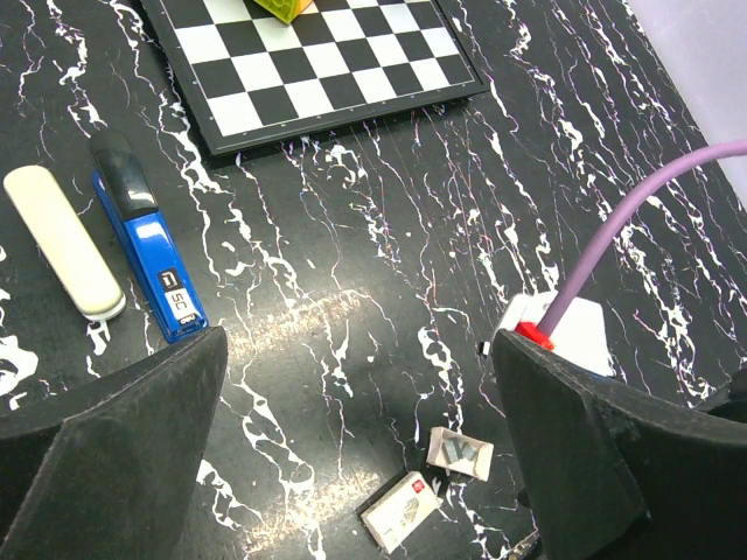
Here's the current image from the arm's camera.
[request] What is the longest measurement of the cream oblong bar at column 37, row 197? Reply in plain English.
[reply] That's around 11.0 cm.
[request] nearer the camera? the black-and-white checkered board or the blue stapler
Reply in plain English.
[reply] Closer: the blue stapler
